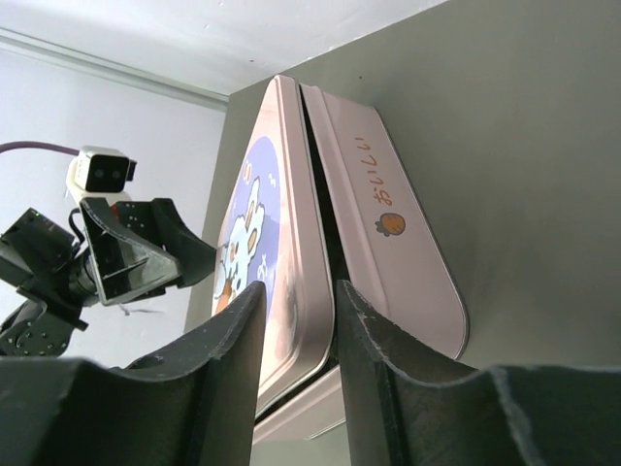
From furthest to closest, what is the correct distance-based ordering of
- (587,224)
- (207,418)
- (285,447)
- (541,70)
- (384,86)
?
(285,447) → (384,86) → (541,70) → (587,224) → (207,418)

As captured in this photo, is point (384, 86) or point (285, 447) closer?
point (384, 86)

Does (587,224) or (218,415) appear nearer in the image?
(218,415)

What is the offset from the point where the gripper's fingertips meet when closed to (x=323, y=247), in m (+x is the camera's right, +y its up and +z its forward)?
(0.009, 0.016, 0.004)

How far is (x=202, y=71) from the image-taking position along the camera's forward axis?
1.886 feet

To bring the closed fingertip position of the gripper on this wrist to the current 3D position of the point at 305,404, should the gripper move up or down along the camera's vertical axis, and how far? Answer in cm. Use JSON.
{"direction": "down", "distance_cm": 5.7}

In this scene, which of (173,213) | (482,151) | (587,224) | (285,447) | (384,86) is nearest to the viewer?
(587,224)

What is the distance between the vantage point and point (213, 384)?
6.4 cm

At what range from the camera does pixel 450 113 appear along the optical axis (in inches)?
7.55

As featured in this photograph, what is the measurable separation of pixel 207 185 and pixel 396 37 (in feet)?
2.028

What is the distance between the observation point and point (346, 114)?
23.4 centimetres

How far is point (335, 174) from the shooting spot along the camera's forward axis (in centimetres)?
19.2

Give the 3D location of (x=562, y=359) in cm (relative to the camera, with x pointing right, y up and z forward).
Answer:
(8.6, -4.2, 12.8)

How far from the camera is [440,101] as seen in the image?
0.655 ft

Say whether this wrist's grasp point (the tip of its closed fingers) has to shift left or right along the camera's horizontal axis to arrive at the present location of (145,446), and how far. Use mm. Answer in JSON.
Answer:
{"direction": "left", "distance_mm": 16}

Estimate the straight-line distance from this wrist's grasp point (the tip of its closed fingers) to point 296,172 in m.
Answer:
0.058

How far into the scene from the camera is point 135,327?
822 millimetres

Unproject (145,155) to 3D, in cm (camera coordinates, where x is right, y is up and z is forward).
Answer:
(-32.3, 15.7, 73.9)

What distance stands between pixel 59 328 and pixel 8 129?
0.449 metres

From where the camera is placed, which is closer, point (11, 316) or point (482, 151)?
point (482, 151)

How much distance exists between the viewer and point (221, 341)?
0.086 m

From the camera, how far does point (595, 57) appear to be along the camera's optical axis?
13.2 cm

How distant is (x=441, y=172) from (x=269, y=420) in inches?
6.00

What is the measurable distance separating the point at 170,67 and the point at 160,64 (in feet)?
0.048

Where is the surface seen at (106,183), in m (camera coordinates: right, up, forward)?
(-0.207, 0.053, 0.383)

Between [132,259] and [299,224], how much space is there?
22.9 cm

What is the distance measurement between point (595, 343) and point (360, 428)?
0.086 m
